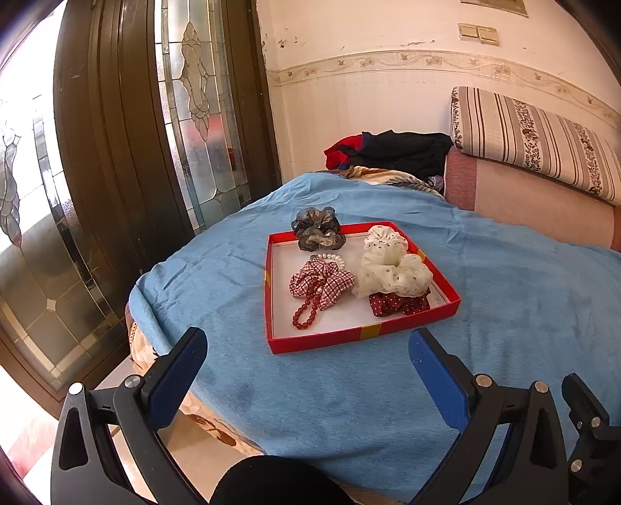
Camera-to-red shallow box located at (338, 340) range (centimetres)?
Around 27.7 centimetres.
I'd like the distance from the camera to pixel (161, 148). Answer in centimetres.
Around 68.8 centimetres.
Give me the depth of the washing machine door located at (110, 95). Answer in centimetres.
I can't tell, because I don't see any washing machine door.
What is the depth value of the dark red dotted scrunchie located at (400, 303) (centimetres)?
Around 28.9 centimetres.
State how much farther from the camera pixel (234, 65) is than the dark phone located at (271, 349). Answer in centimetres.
I can't tell, because I don't see any dark phone.
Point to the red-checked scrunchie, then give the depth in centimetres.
(322, 282), 33.8 centimetres
